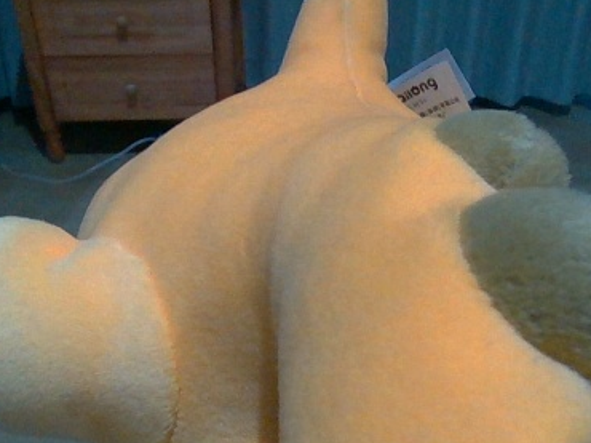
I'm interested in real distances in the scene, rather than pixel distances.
(1) how far away is pixel <275, 303> from pixel <270, 261>
Solution: approx. 0.006 m
(2) depth from camera for pixel <174, 245>
Solution: approx. 0.118 m
(3) How far off is pixel <537, 327> from pixel <174, 245>?
Solution: approx. 0.073 m
(4) From the camera, how far is pixel <473, 207>?
Solution: approx. 0.071 m
(5) distance camera pixel <537, 327>
Solution: approx. 0.060 m
(6) If you stretched a string from pixel <444, 338> straight to pixel <473, 207>, how long would it be?
Solution: approx. 0.017 m
(7) Which object has the greater depth, pixel <347, 239> or pixel <270, 261>?
Solution: pixel <270, 261>
(8) What distance is pixel <275, 303> from the camera at?
Solution: approx. 0.097 m
